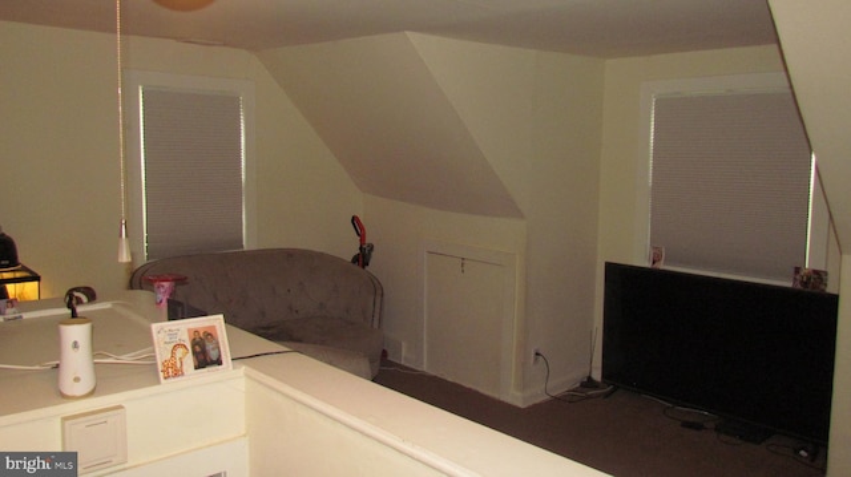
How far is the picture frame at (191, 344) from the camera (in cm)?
169.1
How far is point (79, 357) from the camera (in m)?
1.531
